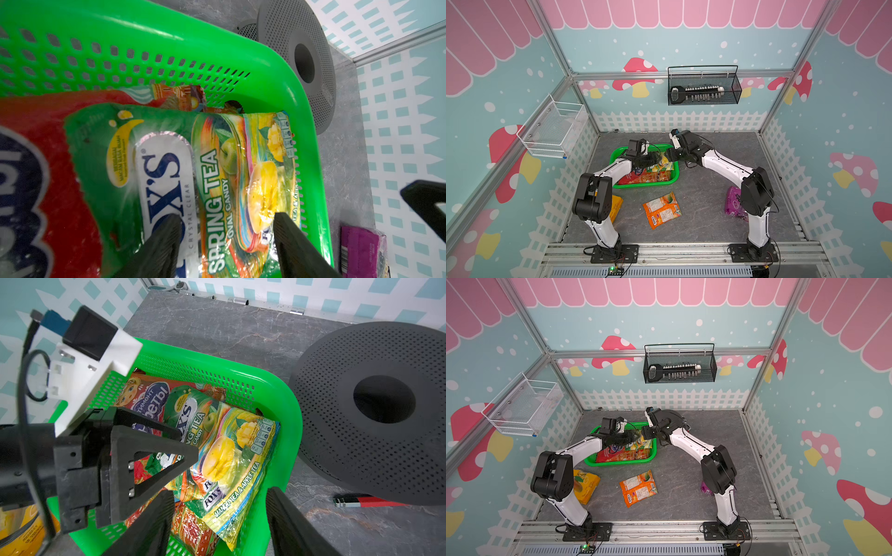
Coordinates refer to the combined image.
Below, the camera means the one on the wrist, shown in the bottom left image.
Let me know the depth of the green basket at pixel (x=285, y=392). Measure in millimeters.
About 181 mm
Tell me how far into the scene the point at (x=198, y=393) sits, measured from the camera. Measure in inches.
About 9.3 in
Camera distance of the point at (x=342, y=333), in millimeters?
About 213 mm
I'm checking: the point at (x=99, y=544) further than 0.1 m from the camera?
Yes
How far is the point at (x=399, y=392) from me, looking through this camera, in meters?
About 0.182 m
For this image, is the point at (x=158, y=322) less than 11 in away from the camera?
No
